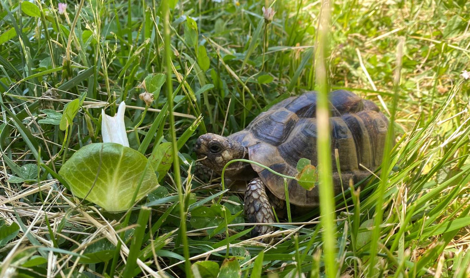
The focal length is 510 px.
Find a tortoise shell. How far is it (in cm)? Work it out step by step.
Pixel: (300, 142)
Edge pixels: (248, 151), (386, 129)
Apparent size = √((386 − 248)² + (151 − 129)²) = 140 px
Real size ≈ 13.5 cm
Distance from the camera = focal length × real size / apparent size = 510 × 13.5 / 140 = 49.2 cm
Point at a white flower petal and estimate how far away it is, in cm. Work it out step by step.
Pixel: (114, 126)
Edge pixels: (114, 142), (120, 102)
Apparent size = √((120 − 114)² + (142 − 102)²) = 40 px
Real size ≈ 3.1 cm
Distance from the camera = focal length × real size / apparent size = 510 × 3.1 / 40 = 39.5 cm
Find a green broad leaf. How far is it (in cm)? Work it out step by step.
Pixel: (108, 175)
Edge pixels: (60, 168), (157, 182)
Apparent size = √((157 − 60)² + (182 − 168)²) = 98 px
Real size ≈ 7.0 cm
Distance from the camera = focal length × real size / apparent size = 510 × 7.0 / 98 = 36.4 cm
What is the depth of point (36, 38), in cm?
52.2
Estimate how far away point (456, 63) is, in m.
0.643
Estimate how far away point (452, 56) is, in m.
0.658
